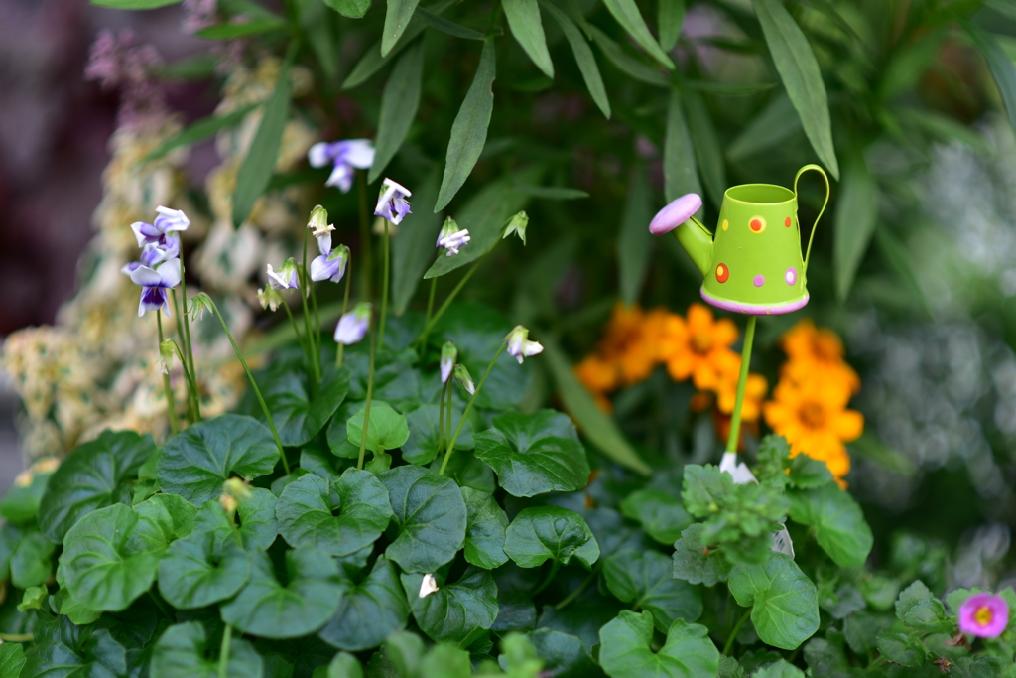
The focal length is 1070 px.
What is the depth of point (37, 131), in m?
0.560
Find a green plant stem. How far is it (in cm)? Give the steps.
Location: (251, 380)
Opposite edges: (202, 293), (288, 474)
Size in pixels = √((288 - 202)² + (474 - 293)²) = 200 px
Real size ≈ 5.9 cm
Distance = focal length × real size / size in pixels = 1070 × 5.9 / 200 = 31.6 cm
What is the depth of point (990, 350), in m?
0.522
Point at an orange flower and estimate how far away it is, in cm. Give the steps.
Location: (816, 420)
Opposite edges: (779, 382), (849, 470)
Size in pixels = √((849 - 779)² + (470 - 382)²) = 112 px
Real size ≈ 4.3 cm
Distance = focal length × real size / size in pixels = 1070 × 4.3 / 112 = 41.1 cm
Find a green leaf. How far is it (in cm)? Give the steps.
Location: (468, 128)
Opposite edges: (444, 207), (493, 41)
Size in pixels = √((493 - 444)² + (207 - 41)²) = 173 px
Real size ≈ 5.1 cm
Distance = focal length × real size / size in pixels = 1070 × 5.1 / 173 = 31.5 cm
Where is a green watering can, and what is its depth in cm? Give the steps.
Location: (747, 246)
Opposite edges: (658, 213), (806, 268)
Size in pixels = √((806 - 658)² + (268 - 213)²) = 158 px
Real size ≈ 4.6 cm
Distance = focal length × real size / size in pixels = 1070 × 4.6 / 158 = 31.2 cm
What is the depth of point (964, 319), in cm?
53.2
